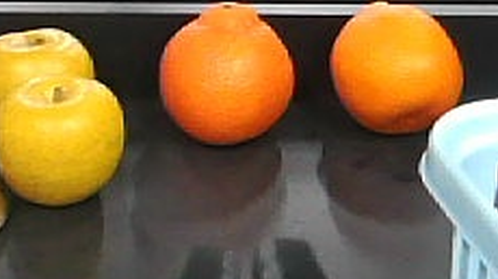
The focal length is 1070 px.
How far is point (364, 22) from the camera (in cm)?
75.0
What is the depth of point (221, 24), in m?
0.724
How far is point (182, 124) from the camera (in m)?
0.727
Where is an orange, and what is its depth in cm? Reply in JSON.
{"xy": [224, 63], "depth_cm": 70.7}
